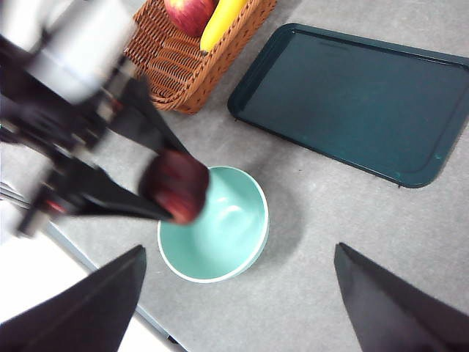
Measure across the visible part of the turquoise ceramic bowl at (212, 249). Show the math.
True size ≈ 12.6 cm
Edges: (177, 274), (259, 186)
Size in pixels = √((259 - 177)² + (274 - 186)²) = 120 px
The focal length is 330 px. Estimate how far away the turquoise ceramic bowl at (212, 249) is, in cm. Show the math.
Depth = focal length · true size / size in pixels = 330 · 12.6 / 120 = 34.6 cm
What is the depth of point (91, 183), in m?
0.221
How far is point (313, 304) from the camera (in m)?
0.316
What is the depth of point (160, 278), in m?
0.383
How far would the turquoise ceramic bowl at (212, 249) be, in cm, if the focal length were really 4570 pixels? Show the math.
Depth = focal length · true size / size in pixels = 4570 · 12.6 / 120 = 479.9 cm
